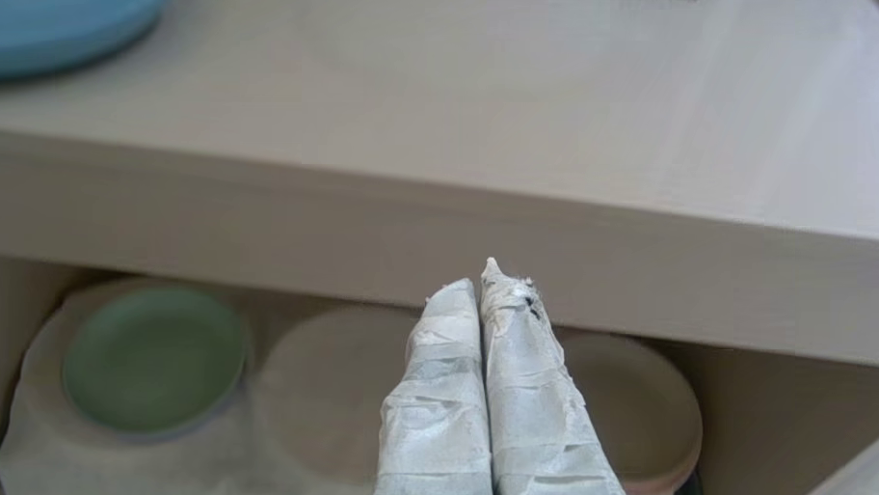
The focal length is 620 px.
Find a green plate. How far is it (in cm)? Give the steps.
Position in the image: (151, 361)
Edges: (73, 331), (237, 386)
Size in the image = √((237 - 73)² + (386 - 331)²) = 173 px
True size ≈ 20.1 cm
Distance = focal length × true size / size in the image = 620 × 20.1 / 173 = 72.0 cm
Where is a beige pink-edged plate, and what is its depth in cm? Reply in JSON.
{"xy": [648, 413], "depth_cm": 73.0}
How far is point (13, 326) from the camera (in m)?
0.679
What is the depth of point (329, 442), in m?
0.684
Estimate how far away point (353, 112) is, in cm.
32.9
